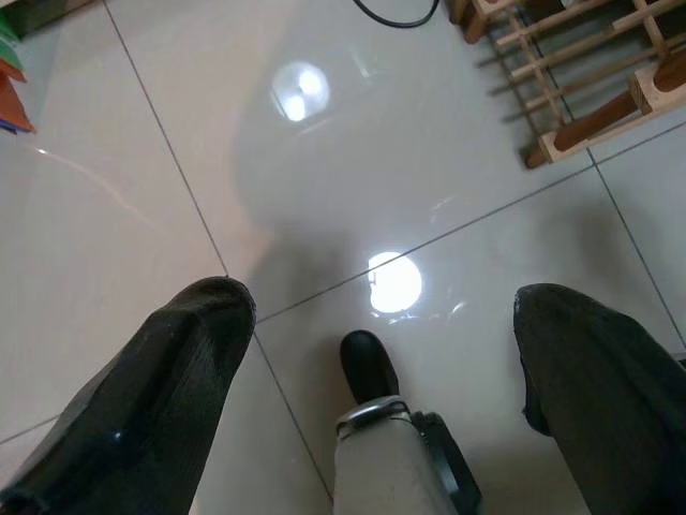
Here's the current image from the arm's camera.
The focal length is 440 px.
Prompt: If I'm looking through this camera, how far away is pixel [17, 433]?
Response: About 698 millimetres.

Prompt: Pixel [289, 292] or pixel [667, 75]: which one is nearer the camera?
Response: It's pixel [667, 75].

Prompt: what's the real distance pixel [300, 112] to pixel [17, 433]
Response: ~701 millimetres

